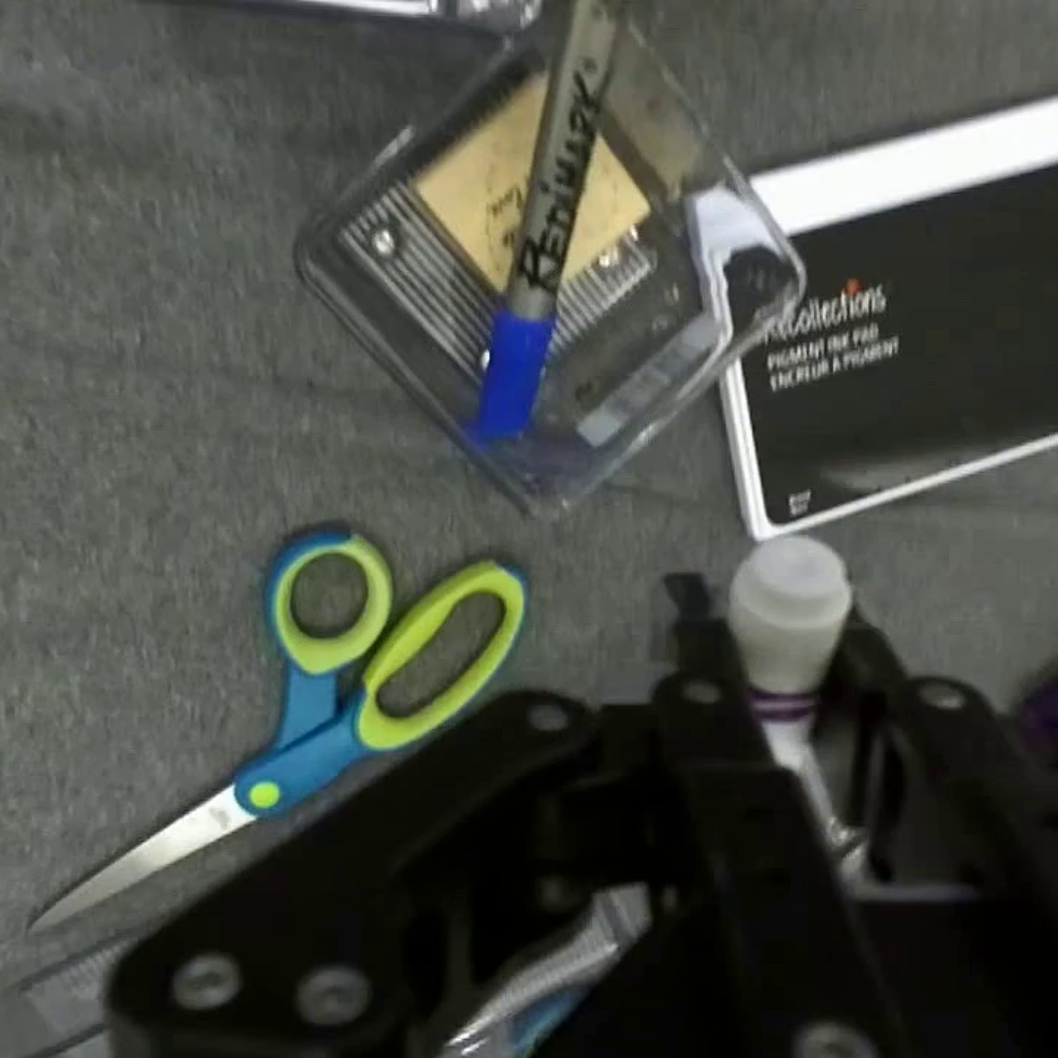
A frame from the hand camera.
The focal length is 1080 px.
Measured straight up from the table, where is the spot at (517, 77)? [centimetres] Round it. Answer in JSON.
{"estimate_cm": 4}
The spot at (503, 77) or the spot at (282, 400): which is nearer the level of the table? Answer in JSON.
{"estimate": "spot at (282, 400)"}
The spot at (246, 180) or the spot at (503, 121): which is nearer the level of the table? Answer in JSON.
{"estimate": "spot at (246, 180)"}
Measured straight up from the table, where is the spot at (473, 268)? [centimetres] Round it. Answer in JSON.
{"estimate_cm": 3}
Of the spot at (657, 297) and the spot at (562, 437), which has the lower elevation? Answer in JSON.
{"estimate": "spot at (657, 297)"}
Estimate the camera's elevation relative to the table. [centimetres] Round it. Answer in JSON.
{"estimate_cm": 34}
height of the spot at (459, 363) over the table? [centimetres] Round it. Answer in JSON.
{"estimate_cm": 3}
